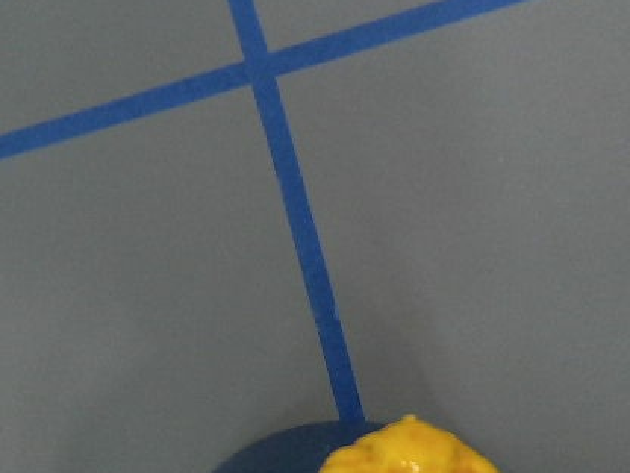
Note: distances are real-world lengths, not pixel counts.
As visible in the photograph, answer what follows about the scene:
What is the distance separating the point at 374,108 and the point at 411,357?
0.097 meters

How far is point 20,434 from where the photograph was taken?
0.974ft

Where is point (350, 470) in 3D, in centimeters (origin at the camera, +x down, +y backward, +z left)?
(5.3, -15.7, -0.8)

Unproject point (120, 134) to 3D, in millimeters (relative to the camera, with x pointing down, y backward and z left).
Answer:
(-41, -285, 79)

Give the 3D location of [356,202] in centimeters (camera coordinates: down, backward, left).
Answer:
(-1.3, -27.1, -1.6)

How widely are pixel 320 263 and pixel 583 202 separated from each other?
0.102 m

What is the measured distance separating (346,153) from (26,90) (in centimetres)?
13.5

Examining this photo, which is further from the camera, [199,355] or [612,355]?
[199,355]

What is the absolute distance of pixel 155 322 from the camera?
0.937ft

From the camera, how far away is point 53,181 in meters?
0.290

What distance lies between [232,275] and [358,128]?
0.251 ft

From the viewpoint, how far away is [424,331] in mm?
268

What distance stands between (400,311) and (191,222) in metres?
0.090

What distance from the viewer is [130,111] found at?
0.284m

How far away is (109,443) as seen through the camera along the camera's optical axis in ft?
0.953

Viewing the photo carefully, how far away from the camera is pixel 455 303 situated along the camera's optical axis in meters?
0.266

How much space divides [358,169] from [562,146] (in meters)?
0.077

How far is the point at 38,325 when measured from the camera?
29.4cm

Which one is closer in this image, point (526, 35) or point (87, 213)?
point (526, 35)

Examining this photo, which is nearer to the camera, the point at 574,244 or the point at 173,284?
the point at 574,244

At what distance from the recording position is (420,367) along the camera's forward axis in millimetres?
269
